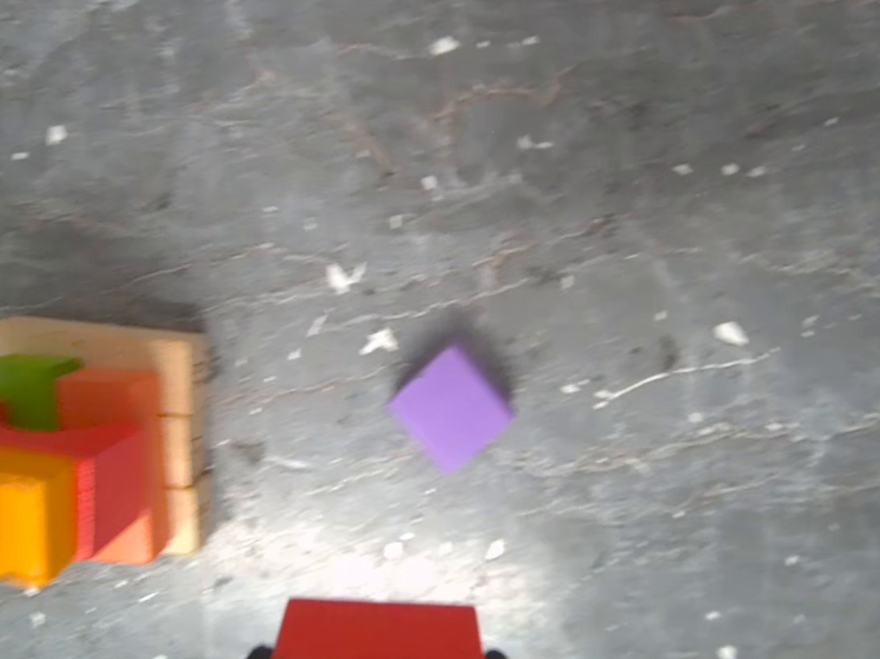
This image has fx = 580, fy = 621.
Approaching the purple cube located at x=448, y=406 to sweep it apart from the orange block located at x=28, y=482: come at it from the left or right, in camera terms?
Left.

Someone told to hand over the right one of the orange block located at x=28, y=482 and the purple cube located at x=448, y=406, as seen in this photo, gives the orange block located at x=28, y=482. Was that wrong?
Yes.

